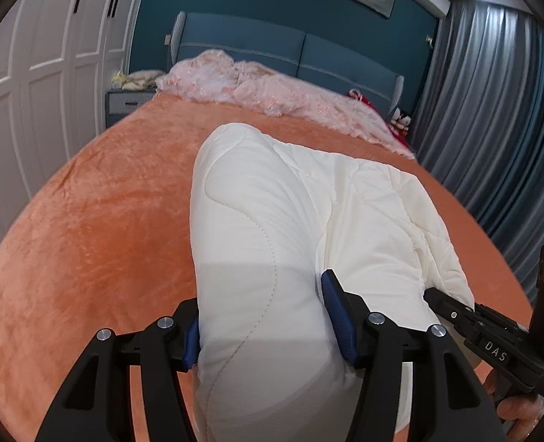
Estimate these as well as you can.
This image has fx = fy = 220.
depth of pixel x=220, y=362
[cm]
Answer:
8 cm
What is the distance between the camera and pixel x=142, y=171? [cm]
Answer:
42 cm
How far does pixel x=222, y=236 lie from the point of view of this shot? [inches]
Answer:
4 in
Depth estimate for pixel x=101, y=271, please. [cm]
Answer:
23 cm
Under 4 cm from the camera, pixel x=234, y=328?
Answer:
no
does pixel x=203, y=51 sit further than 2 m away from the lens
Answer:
no
